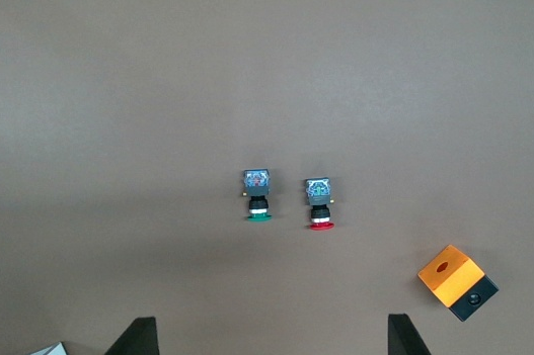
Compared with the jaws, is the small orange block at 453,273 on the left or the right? In the photo, the small orange block at 453,273 is found to the right of the gripper.
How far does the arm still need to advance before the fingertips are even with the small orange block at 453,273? Measured along the approach axis, the fingertips are short of the small orange block at 453,273 by 36.5 cm.
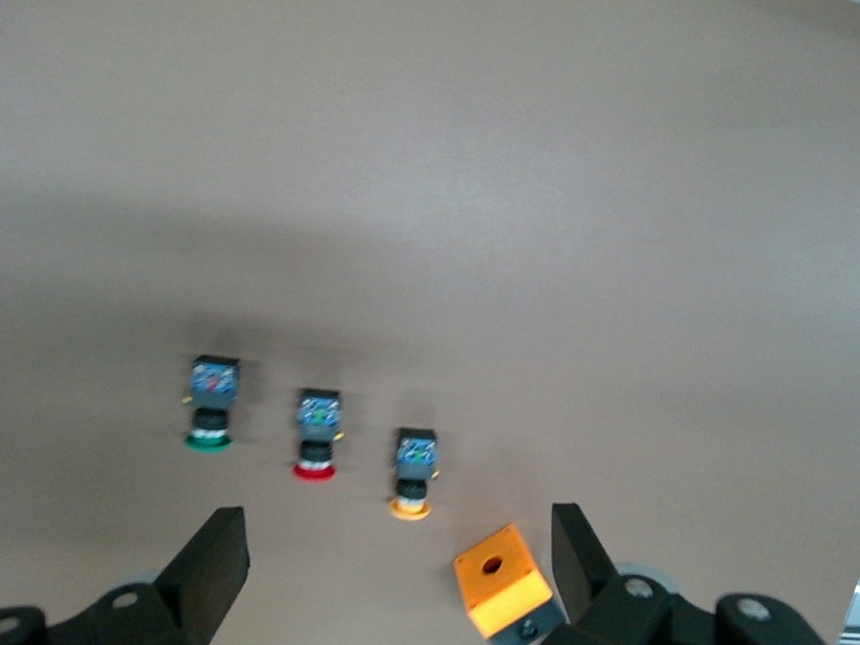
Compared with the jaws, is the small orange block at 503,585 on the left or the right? In the photo, the small orange block at 503,585 is found to the right of the gripper.
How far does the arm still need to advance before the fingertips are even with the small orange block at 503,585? Measured along the approach axis, the fingertips are short of the small orange block at 503,585 by 27.0 cm.
